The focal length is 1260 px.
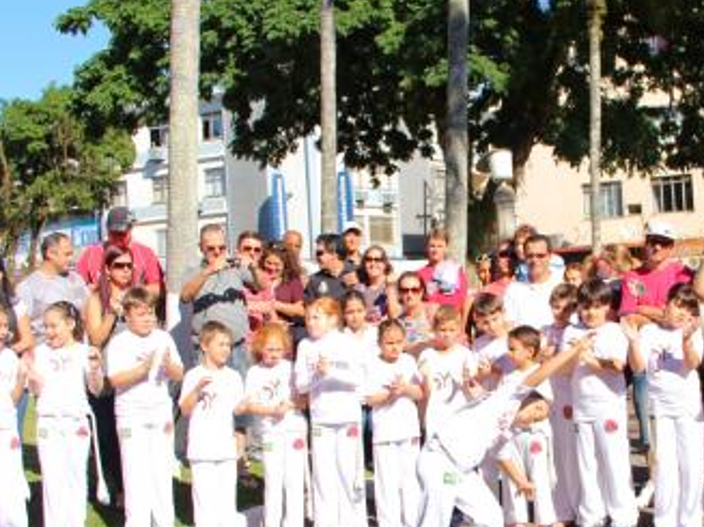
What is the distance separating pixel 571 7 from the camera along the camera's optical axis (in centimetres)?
2571

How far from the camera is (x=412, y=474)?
33.0ft

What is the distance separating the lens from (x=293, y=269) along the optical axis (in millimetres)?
12237

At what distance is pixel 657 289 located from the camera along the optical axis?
1096cm

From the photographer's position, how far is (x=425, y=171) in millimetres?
70189

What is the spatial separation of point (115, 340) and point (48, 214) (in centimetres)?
4434

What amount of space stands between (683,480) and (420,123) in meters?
19.3

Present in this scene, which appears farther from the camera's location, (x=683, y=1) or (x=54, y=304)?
(x=683, y=1)

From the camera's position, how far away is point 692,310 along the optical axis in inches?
374

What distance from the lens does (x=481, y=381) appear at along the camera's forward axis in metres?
9.77

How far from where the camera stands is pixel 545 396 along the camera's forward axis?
917 cm

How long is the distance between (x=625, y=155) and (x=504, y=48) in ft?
18.5

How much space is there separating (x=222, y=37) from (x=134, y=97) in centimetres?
227

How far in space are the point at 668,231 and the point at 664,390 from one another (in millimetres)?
2108

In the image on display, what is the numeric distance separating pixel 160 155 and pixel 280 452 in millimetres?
56199

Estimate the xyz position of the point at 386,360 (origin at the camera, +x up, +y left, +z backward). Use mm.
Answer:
(-778, -277, -10131)

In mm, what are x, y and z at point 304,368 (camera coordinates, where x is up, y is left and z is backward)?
(-841, 372, -10104)

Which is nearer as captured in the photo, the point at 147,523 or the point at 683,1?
the point at 147,523

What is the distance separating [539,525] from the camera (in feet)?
32.3

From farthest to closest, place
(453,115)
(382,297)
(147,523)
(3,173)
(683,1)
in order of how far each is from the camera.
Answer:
(3,173) > (683,1) > (453,115) > (382,297) > (147,523)

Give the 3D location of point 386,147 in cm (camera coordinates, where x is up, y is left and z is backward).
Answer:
(281, -85, -3081)

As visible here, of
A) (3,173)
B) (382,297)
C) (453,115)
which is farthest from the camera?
(3,173)

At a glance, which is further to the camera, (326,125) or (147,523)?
(326,125)
